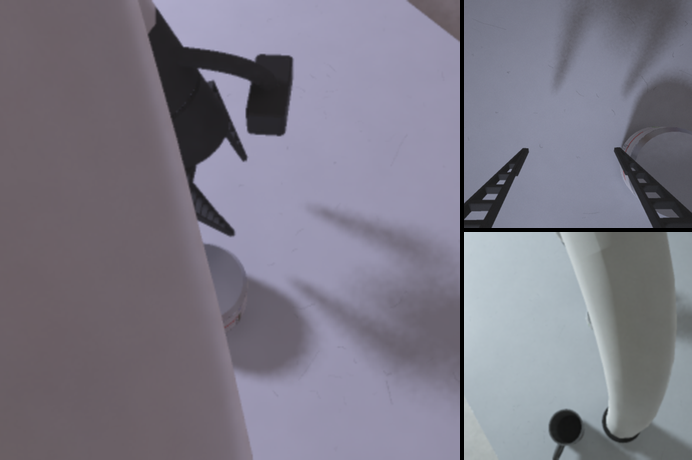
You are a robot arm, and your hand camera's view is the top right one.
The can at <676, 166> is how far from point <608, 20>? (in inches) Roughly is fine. Approx. 7 in.
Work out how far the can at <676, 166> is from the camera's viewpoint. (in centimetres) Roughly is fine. Approx. 12 cm.
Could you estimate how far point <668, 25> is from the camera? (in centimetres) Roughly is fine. Approx. 17 cm.
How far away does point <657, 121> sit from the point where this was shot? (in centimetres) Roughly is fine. Approx. 16 cm.
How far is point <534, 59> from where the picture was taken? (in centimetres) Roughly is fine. Approx. 17 cm.
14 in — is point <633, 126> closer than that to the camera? Yes.
